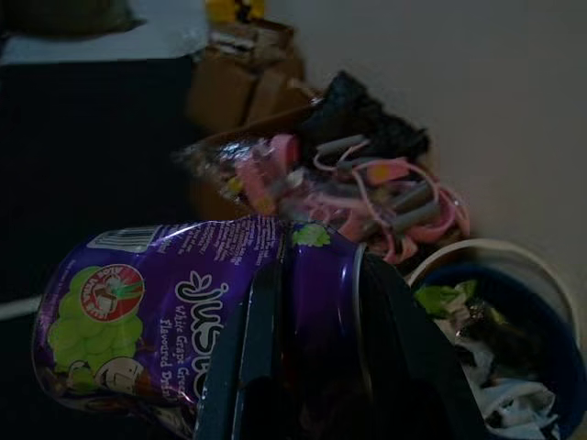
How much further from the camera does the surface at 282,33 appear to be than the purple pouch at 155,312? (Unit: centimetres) Approximately 116.2 centimeters
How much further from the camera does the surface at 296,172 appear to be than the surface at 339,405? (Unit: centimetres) Approximately 73.2 centimeters
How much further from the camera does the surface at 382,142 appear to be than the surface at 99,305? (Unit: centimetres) Approximately 74.9 centimeters
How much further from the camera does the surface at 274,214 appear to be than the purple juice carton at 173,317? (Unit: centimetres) Approximately 63.3 centimeters
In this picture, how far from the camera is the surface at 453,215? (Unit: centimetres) Approximately 72.1 centimeters
